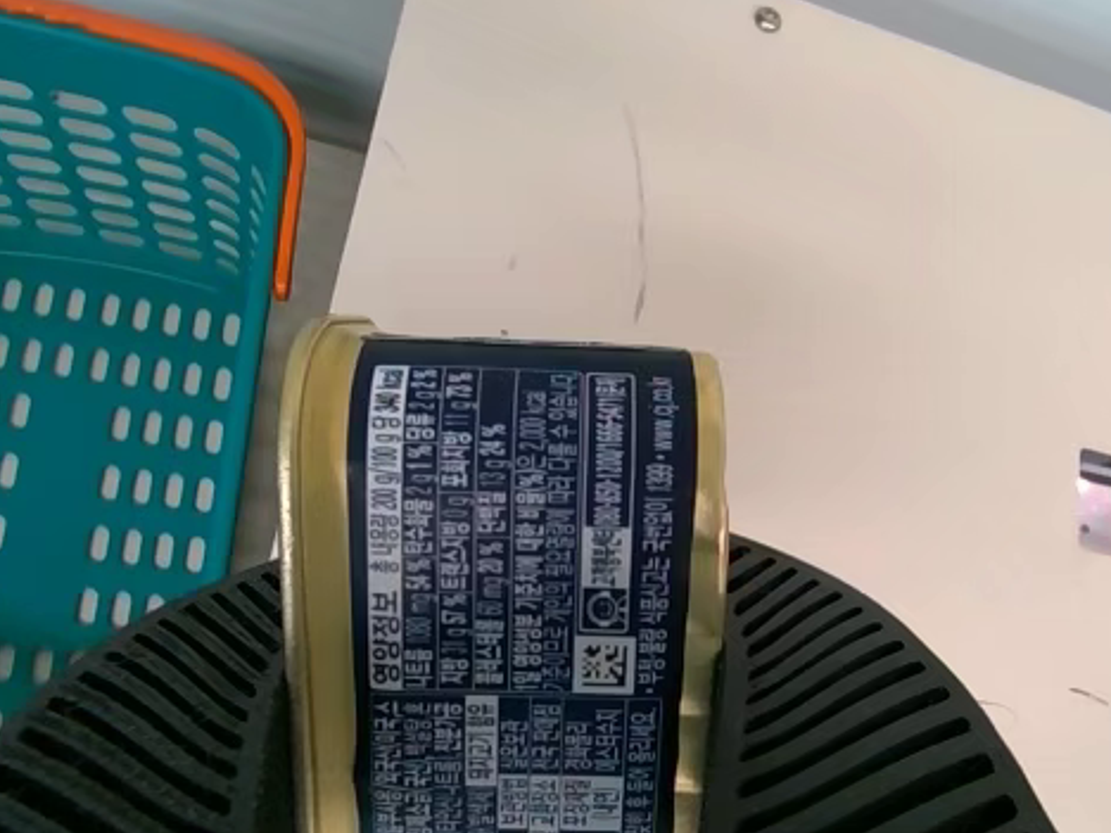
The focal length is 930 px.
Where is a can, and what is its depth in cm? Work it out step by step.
Location: (532, 698)
Edge pixels: (292, 683), (712, 671)
Size in the image = √((712 − 292)² + (683 − 671)²) = 420 px
True size ≈ 4.7 cm
Depth = focal length × true size ÷ size in the image = 930 × 4.7 ÷ 420 = 10.4 cm
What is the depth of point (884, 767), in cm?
8.7
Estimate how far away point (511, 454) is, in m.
0.10
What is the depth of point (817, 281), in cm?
44.1
